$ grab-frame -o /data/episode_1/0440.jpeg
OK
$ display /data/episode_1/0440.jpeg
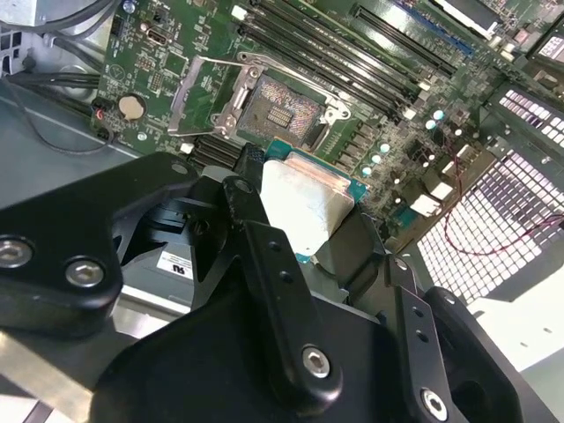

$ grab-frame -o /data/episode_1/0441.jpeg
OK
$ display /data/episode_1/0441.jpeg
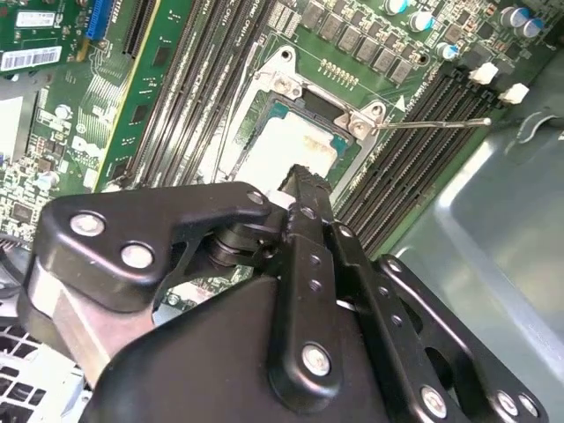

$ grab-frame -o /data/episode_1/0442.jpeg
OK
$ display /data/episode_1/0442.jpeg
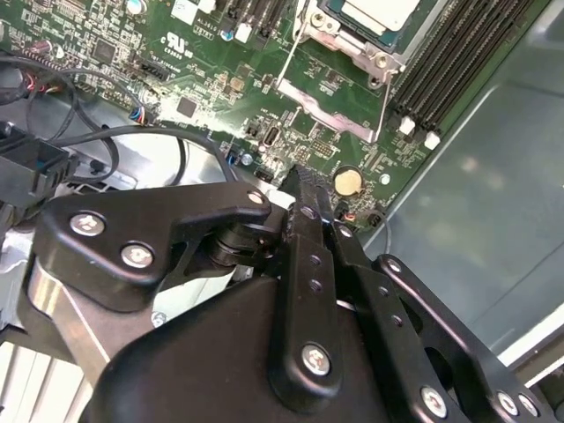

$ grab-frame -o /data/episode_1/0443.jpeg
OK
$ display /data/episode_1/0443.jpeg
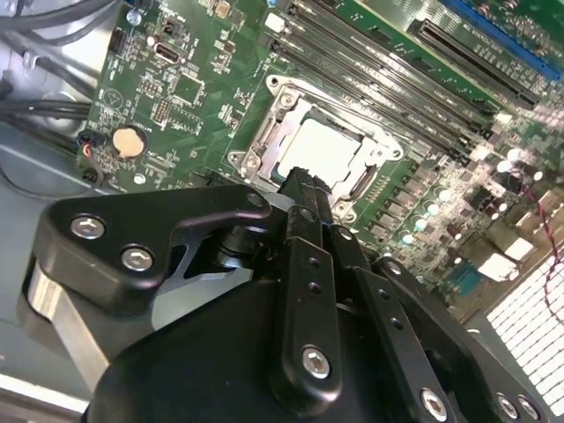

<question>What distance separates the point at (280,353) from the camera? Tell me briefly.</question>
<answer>6.2 cm.</answer>
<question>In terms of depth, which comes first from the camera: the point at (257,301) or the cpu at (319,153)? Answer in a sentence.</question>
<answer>That's the point at (257,301).</answer>
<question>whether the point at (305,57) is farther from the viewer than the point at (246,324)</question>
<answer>Yes</answer>
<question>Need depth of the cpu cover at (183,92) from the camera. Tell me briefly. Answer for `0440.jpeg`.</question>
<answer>Approximately 28.2 cm.</answer>
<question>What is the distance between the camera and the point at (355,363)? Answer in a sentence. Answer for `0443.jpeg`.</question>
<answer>That's 7.5 cm.</answer>
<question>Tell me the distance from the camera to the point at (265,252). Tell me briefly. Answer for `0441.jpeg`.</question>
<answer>Approximately 11.4 cm.</answer>
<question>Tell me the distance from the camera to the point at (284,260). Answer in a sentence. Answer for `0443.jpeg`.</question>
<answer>I'd estimate 9.1 cm.</answer>
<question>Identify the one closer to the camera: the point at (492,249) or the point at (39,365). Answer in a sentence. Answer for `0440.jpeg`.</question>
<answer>The nearer one is the point at (39,365).</answer>
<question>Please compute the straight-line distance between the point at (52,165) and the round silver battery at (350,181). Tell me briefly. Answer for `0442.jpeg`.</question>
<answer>Close to 18.4 cm.</answer>
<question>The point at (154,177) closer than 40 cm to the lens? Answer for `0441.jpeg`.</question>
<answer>Yes</answer>
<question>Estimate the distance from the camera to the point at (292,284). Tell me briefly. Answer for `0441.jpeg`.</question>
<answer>About 7.9 cm.</answer>
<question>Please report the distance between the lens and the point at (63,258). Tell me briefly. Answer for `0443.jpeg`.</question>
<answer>6.5 cm.</answer>
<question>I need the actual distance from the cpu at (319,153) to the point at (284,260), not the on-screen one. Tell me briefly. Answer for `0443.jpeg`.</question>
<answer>About 14.7 cm apart.</answer>
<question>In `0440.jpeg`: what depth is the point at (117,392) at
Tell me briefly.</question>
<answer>Looks like 5.1 cm.</answer>
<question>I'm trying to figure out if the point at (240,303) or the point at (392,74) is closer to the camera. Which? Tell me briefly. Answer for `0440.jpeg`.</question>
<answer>Going with the point at (240,303).</answer>
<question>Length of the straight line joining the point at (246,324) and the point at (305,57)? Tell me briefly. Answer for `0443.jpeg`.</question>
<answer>17.8 cm or so.</answer>
